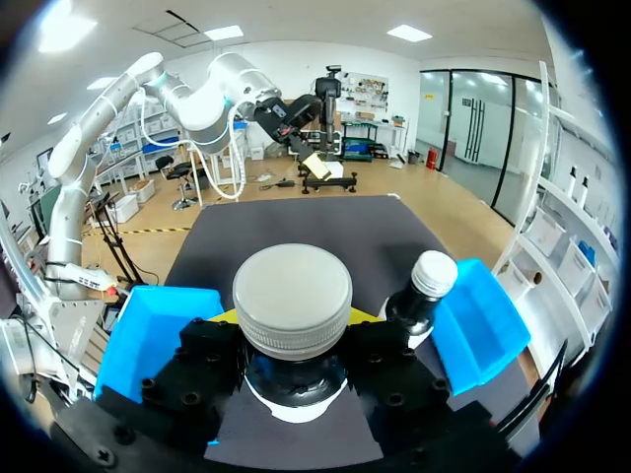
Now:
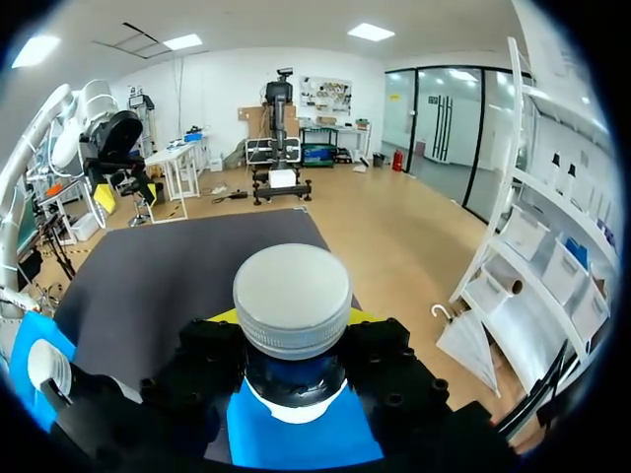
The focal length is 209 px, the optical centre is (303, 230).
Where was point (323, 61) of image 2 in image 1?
[362, 58]
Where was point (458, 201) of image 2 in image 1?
[487, 202]
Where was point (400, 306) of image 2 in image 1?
hidden
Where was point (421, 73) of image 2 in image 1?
[455, 74]
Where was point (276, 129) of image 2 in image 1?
[326, 123]
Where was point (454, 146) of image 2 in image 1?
[484, 148]
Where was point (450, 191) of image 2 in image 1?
[479, 192]
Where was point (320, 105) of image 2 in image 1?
[359, 101]
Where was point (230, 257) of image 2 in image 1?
[364, 228]
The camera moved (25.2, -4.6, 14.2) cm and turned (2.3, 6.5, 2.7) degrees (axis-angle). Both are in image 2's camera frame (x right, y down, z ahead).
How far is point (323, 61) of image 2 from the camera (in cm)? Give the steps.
Match in image 1: (362, 58)
Lens distortion: too large to triangulate
Estimated depth ≈ 307.4 cm
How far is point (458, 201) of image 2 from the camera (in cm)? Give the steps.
Match in image 1: (487, 202)
Lens distortion: too large to triangulate
Estimated depth ≈ 261.8 cm
